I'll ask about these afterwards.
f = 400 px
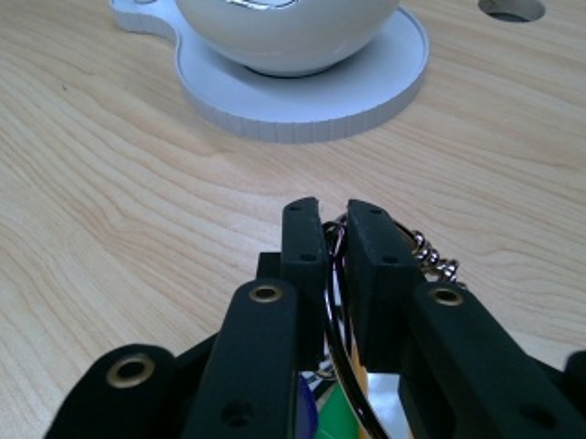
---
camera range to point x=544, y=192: 20.0 cm
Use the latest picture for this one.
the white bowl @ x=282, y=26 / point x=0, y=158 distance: 18.4 cm
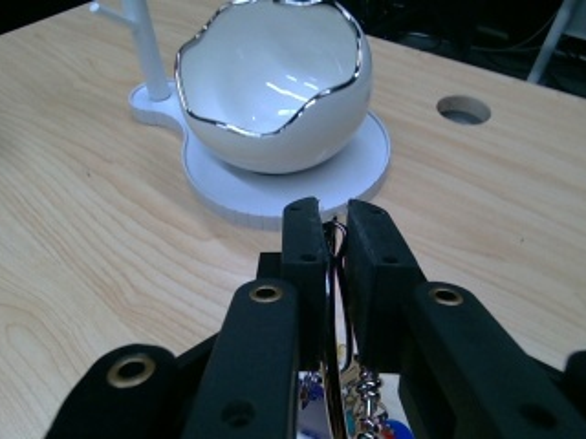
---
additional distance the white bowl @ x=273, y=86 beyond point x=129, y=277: 6.0 cm
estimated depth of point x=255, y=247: 27.3 cm
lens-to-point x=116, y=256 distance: 27.2 cm
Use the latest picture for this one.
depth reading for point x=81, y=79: 43.6 cm
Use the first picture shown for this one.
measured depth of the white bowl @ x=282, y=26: 19.0 cm
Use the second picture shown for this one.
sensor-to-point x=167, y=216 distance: 29.5 cm
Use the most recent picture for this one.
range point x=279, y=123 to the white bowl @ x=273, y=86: 3.8 cm
